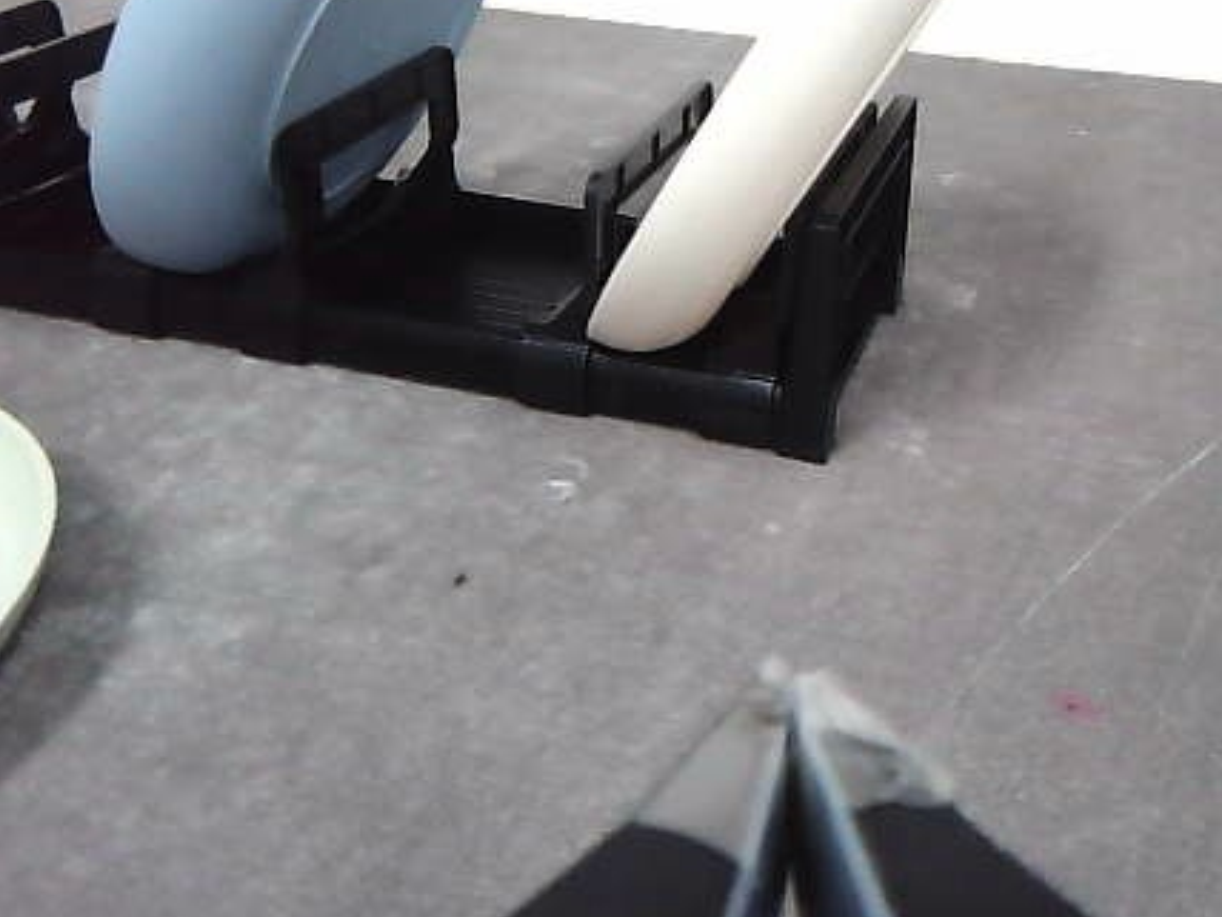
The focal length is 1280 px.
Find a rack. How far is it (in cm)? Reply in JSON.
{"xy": [438, 281], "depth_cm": 47.0}
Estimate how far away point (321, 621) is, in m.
0.320
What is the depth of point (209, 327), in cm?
42.8
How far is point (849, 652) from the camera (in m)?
0.317
